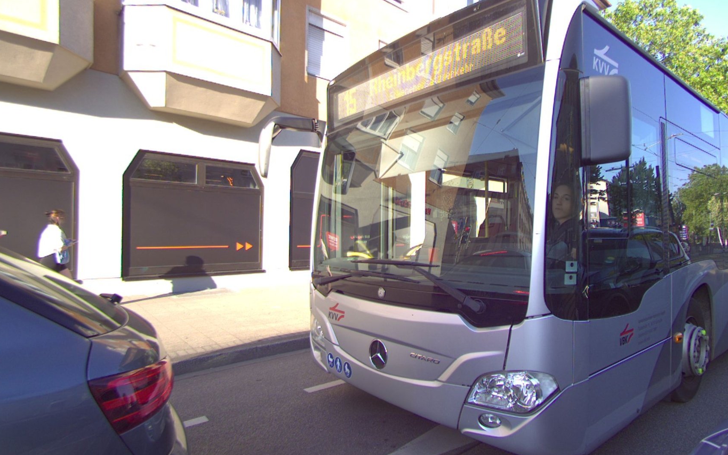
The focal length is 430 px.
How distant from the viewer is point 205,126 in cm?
920

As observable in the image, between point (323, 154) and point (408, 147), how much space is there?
39.5 inches

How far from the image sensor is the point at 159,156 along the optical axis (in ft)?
28.4

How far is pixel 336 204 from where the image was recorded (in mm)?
4207

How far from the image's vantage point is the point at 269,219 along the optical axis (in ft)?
32.4

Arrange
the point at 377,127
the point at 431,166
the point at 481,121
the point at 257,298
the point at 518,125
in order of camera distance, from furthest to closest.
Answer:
the point at 257,298, the point at 377,127, the point at 431,166, the point at 481,121, the point at 518,125

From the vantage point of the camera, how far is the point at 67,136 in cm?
760

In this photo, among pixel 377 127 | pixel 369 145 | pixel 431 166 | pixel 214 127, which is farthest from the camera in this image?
pixel 214 127

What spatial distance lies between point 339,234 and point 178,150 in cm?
610

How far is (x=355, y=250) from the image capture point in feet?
14.3

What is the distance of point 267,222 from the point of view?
382 inches

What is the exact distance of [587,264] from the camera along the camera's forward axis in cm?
298

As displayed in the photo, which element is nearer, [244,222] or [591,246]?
[591,246]

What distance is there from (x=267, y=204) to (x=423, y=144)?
7.02 meters

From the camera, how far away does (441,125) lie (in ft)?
10.2

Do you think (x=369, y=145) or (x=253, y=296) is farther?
(x=253, y=296)

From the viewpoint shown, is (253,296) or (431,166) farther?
(253,296)

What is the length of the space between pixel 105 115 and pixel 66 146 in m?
0.85

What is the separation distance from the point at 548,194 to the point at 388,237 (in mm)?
2645

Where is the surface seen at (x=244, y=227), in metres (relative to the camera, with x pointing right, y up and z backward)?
(-2.76, -0.01, -9.86)

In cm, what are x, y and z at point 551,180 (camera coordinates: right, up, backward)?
(101, 24, -228)

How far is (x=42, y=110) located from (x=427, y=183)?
6.81 m

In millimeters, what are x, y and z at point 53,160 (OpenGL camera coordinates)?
(-5430, 1120, -7572)
